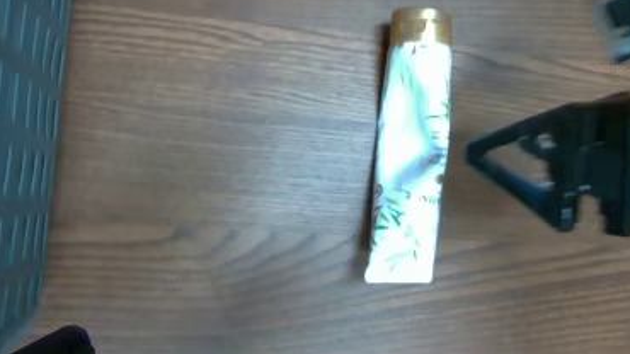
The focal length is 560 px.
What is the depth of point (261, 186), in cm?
43.0
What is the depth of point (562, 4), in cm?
49.8
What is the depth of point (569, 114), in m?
0.275
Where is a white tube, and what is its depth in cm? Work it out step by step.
Pixel: (414, 113)
Edge pixels: (400, 281), (424, 9)
Size in the image = √((424 − 400)² + (281 − 9)²) = 273 px
True size ≈ 20.7 cm
Depth = focal length × true size / size in the image = 560 × 20.7 / 273 = 42.5 cm
